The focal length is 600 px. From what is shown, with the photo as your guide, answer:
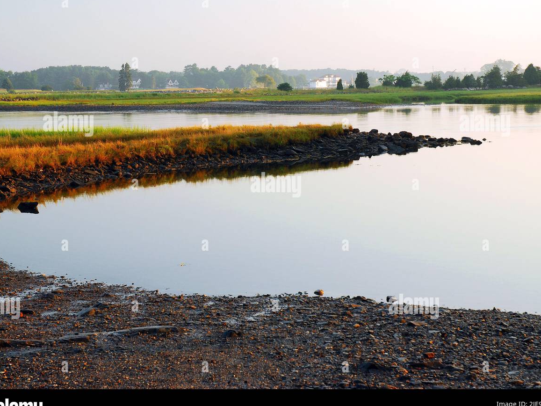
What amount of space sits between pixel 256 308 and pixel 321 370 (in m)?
3.72

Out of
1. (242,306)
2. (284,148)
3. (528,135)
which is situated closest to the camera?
(242,306)

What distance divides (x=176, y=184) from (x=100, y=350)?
78.8ft

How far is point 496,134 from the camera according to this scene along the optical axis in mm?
60966

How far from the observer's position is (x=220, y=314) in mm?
11996

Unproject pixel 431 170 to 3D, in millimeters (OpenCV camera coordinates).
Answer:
(10263, -2038, 38267)

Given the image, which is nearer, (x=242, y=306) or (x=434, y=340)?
(x=434, y=340)

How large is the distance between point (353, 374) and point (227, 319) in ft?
11.6

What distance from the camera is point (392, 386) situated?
329 inches

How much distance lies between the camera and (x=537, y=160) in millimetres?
41481

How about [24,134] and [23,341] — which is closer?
[23,341]

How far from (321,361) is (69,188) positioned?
81.2 ft

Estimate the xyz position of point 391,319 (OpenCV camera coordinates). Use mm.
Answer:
(2313, 2227, 11521)

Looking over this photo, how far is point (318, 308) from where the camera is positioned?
12502 millimetres

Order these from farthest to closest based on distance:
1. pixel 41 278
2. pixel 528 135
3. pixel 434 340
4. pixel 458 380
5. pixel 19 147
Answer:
pixel 528 135 → pixel 19 147 → pixel 41 278 → pixel 434 340 → pixel 458 380

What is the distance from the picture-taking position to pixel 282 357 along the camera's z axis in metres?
9.56

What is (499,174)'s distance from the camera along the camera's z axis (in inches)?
1420

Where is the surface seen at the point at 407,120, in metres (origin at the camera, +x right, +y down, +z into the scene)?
(18.06, -10.84, 79.10)

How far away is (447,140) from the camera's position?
2138 inches

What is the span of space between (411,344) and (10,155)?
2738 cm

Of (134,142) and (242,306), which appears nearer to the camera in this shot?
(242,306)

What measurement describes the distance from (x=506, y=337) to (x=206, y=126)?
140ft

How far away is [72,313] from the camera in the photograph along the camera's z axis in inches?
475
